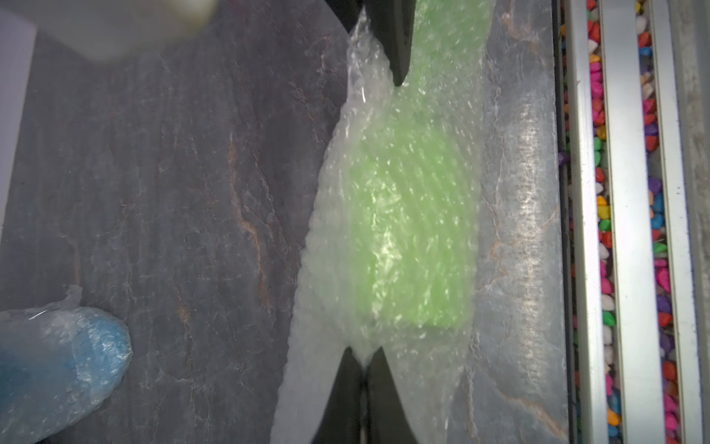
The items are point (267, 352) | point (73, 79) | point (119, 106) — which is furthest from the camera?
point (73, 79)

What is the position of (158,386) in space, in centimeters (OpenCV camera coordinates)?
(-21.1, 16.6, 26.2)

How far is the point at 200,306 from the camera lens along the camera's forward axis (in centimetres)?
25.8

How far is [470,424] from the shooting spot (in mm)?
183

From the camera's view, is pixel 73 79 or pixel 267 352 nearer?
pixel 267 352

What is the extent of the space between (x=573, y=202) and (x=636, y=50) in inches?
4.48

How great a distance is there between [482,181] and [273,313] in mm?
214

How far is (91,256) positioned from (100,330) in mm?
100

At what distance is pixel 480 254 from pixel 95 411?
0.443 m

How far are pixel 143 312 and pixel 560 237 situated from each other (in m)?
0.409

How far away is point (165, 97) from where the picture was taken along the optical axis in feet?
0.990

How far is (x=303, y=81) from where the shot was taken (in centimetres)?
25.1

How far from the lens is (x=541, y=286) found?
0.180 metres

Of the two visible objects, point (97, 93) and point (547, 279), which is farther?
point (97, 93)

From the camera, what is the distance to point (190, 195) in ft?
0.906

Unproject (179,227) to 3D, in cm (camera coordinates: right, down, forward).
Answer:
(-19.9, 0.9, 27.6)

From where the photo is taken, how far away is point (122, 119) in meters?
0.319

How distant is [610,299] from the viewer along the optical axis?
0.568 ft

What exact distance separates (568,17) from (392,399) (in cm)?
28.1

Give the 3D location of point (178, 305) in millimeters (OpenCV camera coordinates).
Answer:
(-192, 86, 266)

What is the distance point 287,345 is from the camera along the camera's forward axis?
0.228m

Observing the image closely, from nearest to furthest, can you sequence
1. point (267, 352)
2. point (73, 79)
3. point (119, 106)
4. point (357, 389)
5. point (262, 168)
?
1. point (357, 389)
2. point (267, 352)
3. point (262, 168)
4. point (119, 106)
5. point (73, 79)

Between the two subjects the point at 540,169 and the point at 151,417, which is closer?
the point at 540,169
